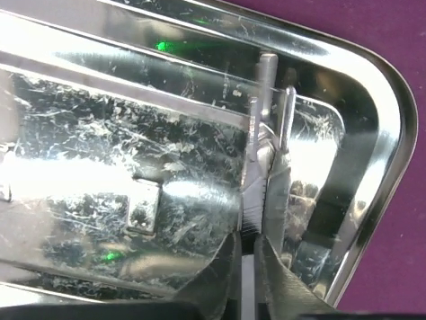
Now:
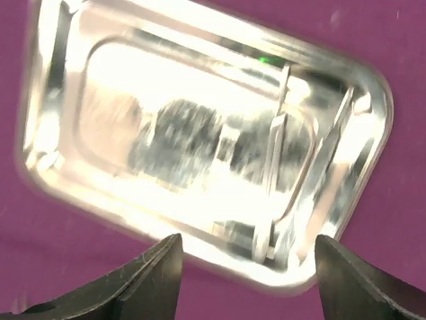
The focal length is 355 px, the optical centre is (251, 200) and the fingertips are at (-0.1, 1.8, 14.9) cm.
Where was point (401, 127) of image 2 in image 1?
[424, 144]
